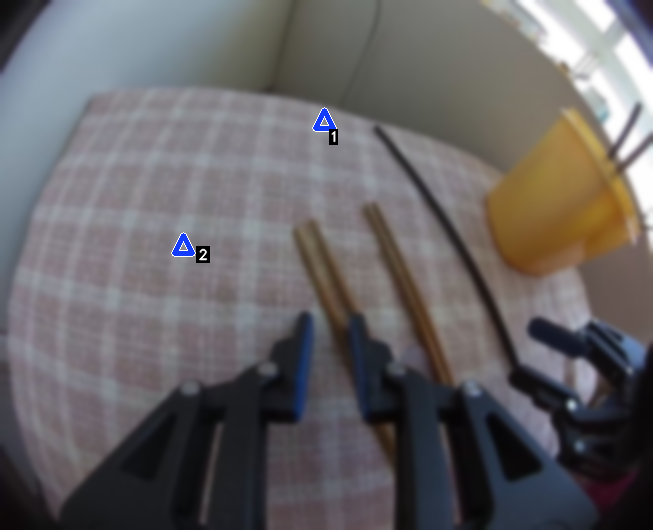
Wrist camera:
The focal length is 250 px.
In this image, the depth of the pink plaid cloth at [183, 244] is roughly 98 millimeters.
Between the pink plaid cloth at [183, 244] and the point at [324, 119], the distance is 125 millimeters.
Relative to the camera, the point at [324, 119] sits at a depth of 157 millimeters.
